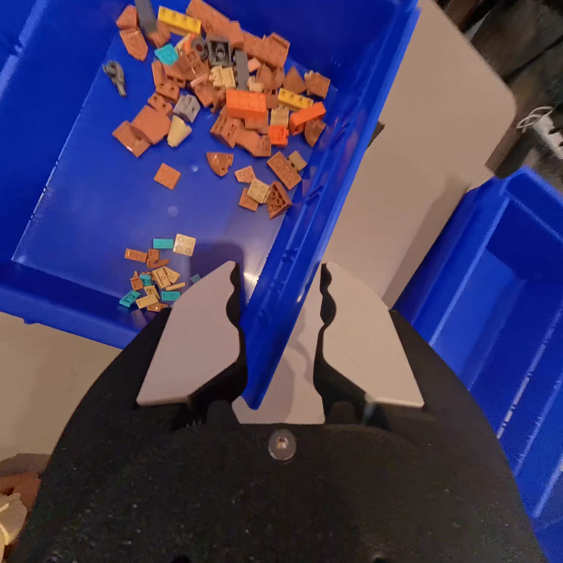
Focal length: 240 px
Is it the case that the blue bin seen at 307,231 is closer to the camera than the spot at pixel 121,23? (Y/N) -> Y
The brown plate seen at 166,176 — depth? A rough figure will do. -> 199 mm
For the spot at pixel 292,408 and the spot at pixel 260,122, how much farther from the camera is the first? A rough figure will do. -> 33 mm
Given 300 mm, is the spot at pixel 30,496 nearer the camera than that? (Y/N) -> Y
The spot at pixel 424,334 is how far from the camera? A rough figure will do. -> 211 mm
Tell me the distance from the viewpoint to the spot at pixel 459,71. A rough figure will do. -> 259 mm
